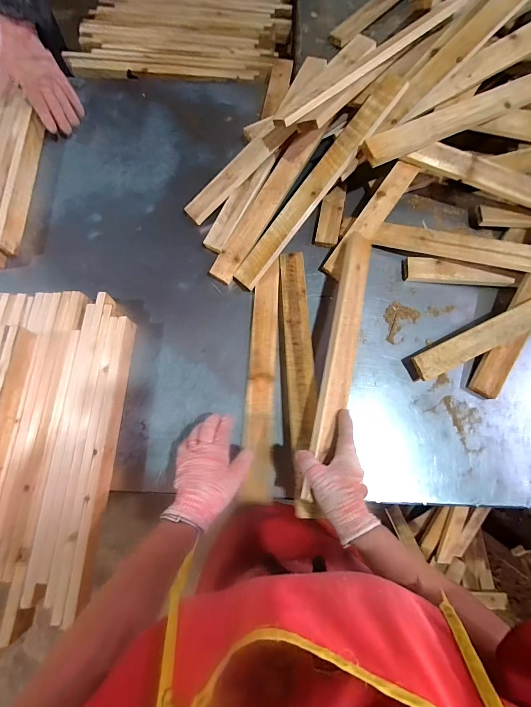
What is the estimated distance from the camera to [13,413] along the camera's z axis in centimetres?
53.3

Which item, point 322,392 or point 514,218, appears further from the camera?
point 514,218

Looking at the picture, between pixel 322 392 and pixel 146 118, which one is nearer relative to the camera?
pixel 322 392

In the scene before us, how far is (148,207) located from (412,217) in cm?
62.0

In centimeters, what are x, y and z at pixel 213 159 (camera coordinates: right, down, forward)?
(-13.2, -49.4, 77.4)

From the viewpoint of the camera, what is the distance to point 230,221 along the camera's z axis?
2.181ft

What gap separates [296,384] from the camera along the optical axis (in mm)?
566

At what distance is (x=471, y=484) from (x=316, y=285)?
19.19 inches

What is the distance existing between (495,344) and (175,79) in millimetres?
1024

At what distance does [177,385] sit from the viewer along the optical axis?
1.980 feet

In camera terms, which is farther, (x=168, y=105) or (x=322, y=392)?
(x=168, y=105)

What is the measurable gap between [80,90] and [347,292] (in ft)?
2.936

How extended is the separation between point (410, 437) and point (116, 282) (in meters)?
0.685

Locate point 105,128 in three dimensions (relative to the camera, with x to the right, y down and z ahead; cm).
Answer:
(-41.0, -57.6, 77.9)

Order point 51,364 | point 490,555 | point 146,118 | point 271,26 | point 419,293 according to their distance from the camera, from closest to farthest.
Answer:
point 51,364 → point 419,293 → point 146,118 → point 271,26 → point 490,555

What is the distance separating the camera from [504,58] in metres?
0.624

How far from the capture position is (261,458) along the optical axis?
55.8 cm

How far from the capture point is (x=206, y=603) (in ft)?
0.835

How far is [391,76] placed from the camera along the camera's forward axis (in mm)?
629

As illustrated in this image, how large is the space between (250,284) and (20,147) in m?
0.614

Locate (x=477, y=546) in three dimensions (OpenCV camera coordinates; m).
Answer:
(0.816, 0.745, 1.176)

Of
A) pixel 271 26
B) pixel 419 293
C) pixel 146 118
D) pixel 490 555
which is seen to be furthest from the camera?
pixel 490 555

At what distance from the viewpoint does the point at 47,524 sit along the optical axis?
0.502 metres
